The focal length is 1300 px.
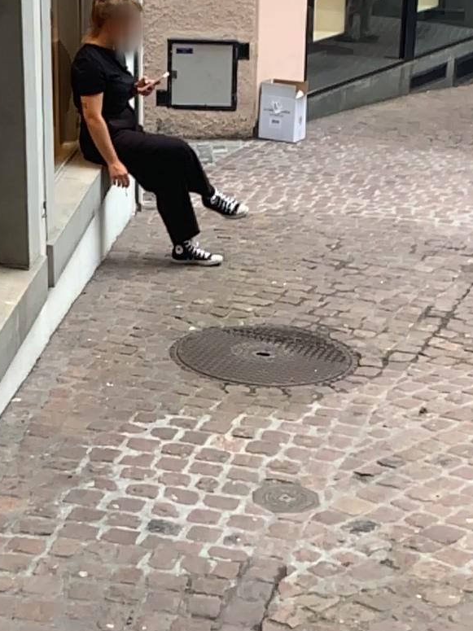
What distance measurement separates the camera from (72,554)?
3.41 meters

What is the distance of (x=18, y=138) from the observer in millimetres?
4579

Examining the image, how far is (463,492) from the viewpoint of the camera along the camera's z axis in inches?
149

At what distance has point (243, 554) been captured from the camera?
3453 millimetres

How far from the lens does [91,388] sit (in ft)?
15.1

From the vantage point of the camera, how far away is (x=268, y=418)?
173 inches
